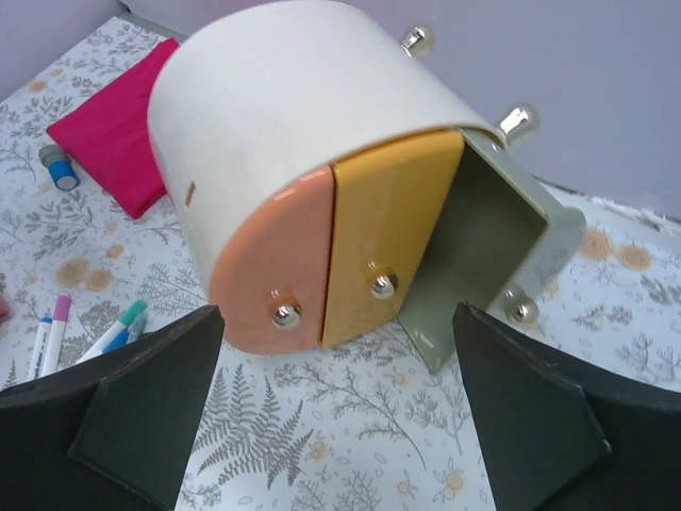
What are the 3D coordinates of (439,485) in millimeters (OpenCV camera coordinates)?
(82, 186, 341)

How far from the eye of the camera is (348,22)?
282 mm

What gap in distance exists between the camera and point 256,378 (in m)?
0.404

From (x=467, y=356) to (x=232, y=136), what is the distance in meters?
0.178

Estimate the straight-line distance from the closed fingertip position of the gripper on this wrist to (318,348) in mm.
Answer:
270

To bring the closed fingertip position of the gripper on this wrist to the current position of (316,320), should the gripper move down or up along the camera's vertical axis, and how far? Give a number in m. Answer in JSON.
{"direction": "down", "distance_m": 0.028}

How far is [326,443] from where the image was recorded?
1.209ft

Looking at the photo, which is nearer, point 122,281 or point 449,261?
point 449,261

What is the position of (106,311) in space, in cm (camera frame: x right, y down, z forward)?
(-26.0, 5.7, 46.2)

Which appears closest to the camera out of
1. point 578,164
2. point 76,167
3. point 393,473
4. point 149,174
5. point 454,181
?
point 454,181

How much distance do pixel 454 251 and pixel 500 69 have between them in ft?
0.774

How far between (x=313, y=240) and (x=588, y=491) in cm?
18.9

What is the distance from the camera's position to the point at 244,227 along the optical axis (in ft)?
0.711

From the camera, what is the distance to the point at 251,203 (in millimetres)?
216

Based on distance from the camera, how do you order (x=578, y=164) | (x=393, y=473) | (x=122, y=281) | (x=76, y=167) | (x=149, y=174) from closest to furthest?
(x=393, y=473)
(x=578, y=164)
(x=122, y=281)
(x=149, y=174)
(x=76, y=167)

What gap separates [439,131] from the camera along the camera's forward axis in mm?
235

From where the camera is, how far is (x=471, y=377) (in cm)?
13.0

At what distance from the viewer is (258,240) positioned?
0.222m

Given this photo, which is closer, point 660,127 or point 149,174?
point 660,127

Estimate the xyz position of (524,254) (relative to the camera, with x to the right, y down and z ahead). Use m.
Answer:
(0.104, -0.003, 0.237)

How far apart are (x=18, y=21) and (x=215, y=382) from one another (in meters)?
0.690

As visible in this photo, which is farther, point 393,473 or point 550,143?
point 550,143

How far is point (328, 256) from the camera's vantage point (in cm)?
26.2

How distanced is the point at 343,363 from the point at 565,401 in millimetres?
334

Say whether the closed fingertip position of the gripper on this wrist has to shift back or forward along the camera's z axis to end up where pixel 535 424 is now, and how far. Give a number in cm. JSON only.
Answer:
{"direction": "back", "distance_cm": 6.2}

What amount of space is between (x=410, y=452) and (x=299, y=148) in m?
0.274

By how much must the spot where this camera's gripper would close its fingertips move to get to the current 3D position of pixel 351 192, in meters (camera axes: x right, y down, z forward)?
(0.007, -0.055, 0.073)
